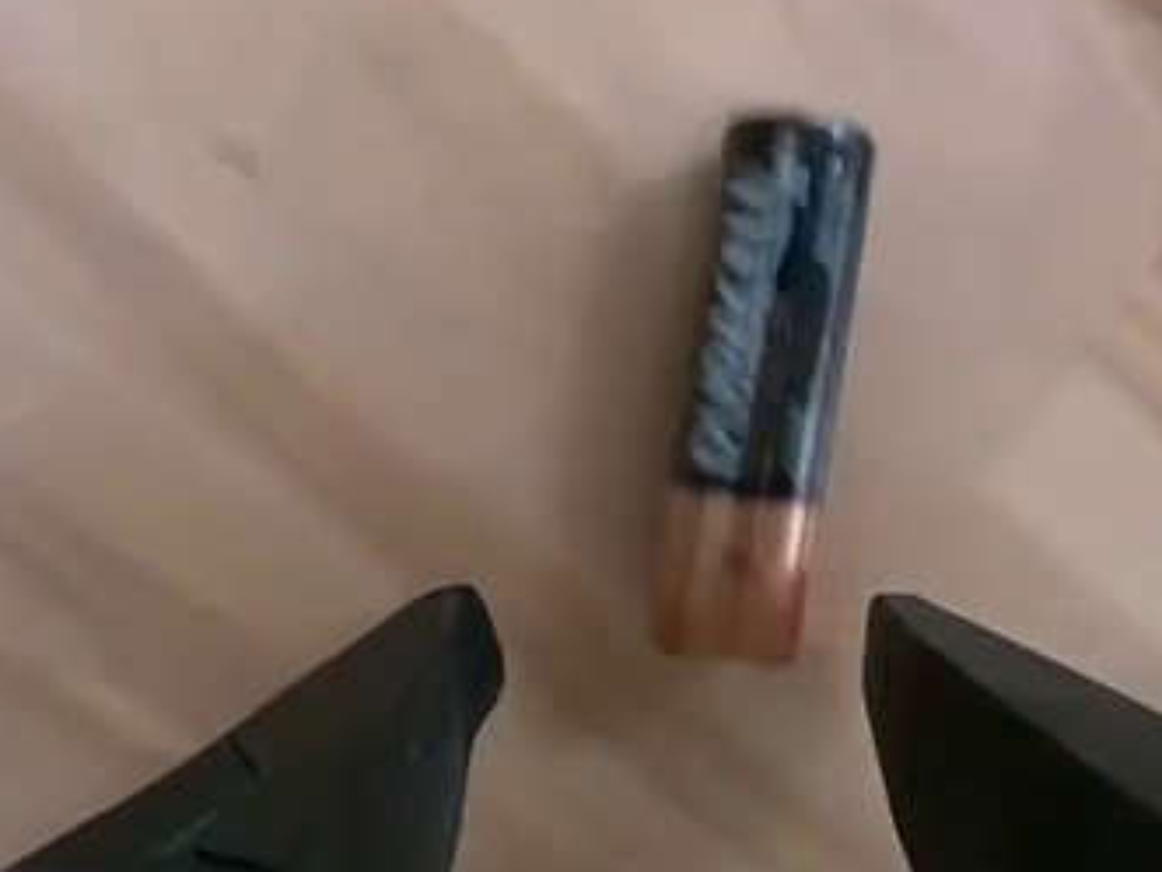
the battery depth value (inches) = 3.9
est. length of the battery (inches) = 1.9
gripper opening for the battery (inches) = 0.5
